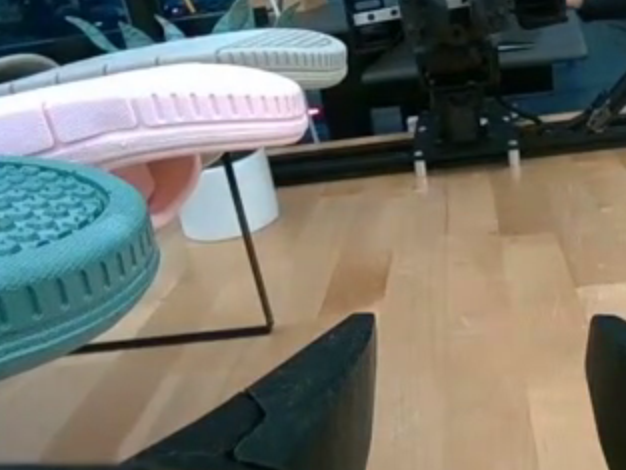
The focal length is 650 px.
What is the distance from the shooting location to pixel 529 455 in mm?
309

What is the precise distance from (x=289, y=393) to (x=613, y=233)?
502mm

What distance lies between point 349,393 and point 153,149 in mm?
133

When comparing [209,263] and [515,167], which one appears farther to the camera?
[515,167]

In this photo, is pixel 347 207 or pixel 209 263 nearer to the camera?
pixel 209 263

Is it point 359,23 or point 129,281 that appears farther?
point 359,23

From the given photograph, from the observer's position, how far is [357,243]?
0.591 m

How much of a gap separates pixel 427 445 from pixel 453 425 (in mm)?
20

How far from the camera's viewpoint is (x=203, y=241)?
669 millimetres

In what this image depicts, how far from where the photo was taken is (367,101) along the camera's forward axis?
1036mm

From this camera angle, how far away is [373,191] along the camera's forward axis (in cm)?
71.7

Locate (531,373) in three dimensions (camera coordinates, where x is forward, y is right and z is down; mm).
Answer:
(366, 128, 82)

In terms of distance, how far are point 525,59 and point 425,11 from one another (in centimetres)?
47.0

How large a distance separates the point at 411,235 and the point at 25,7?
2780 millimetres

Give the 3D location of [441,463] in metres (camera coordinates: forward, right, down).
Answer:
(0.320, 0.065, 0.115)

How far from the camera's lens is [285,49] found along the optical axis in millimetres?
311

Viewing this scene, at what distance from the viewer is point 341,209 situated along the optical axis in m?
0.682

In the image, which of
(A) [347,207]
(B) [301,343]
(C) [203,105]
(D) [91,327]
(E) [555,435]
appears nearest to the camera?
(D) [91,327]

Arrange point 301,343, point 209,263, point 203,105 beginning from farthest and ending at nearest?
point 209,263 → point 301,343 → point 203,105

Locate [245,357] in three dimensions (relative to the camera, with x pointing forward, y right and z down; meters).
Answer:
(0.453, -0.044, 0.083)

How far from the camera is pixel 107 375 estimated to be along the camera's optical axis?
0.470m

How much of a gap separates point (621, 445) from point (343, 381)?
4.1cm

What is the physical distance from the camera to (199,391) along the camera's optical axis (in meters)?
0.427
